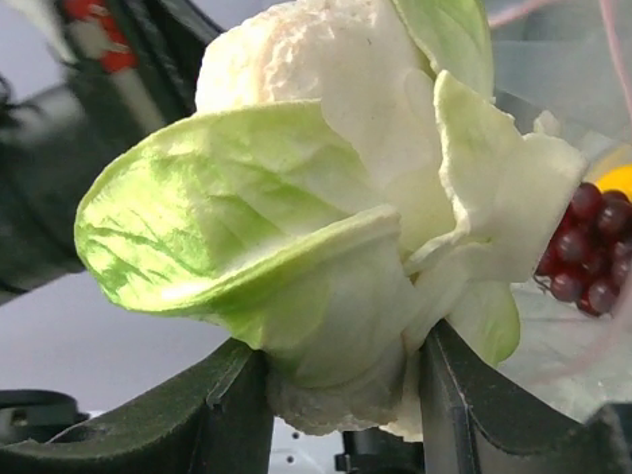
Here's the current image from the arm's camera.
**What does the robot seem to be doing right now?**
Gripping and holding a cauliflower

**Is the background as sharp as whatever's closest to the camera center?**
No, the background is blurrier

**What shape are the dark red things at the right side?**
They are small and round, clustered together.

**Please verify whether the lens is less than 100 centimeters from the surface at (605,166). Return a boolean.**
True

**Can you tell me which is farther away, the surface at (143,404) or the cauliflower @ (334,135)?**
The cauliflower @ (334,135).

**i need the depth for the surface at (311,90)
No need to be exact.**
11 centimeters.

